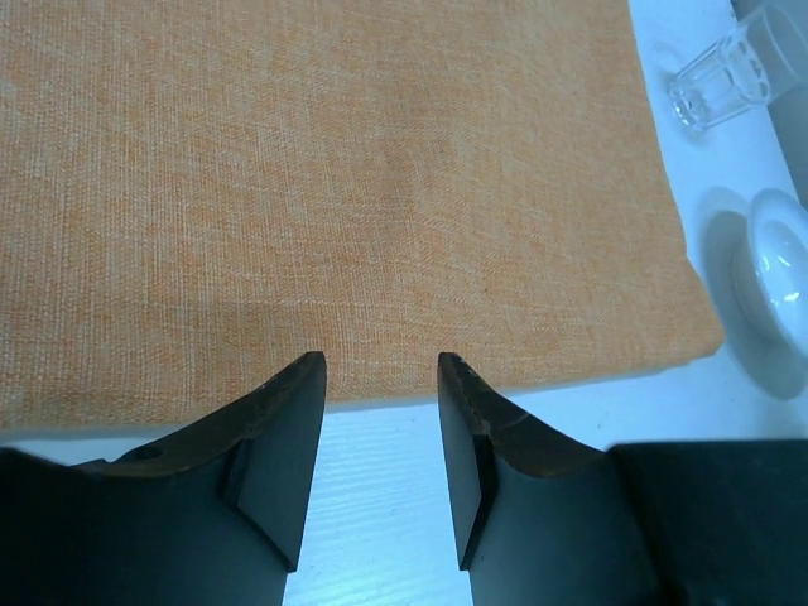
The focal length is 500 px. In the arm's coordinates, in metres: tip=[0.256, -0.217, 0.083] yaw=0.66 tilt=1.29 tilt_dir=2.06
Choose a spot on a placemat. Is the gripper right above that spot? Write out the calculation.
Placemat: at (245, 186)
Spot straight below the gripper: (321, 395)
Error right in the picture ≈ -0.038 m
Error up in the picture ≈ 0.088 m
Picture right, in the arm's axes = (cos(yaw), sin(yaw)) = (cos(0.66), sin(0.66)) = (0.790, 0.613)
Picture up, in the arm's axes = (-sin(yaw), cos(yaw)) = (-0.613, 0.790)
Move = error right × picture right + error up × picture up = -0.038 × (0.790, 0.613) + 0.088 × (-0.613, 0.790) = (-0.084, 0.046) m
Target = tip + move = (0.256, -0.217) + (-0.084, 0.046) = (0.172, -0.171) m
Length of the move = √((-0.084)² + 0.046²) = 0.096 m
Lined up (within 0.02 m)? 0.096 ≥ 0.02, so no
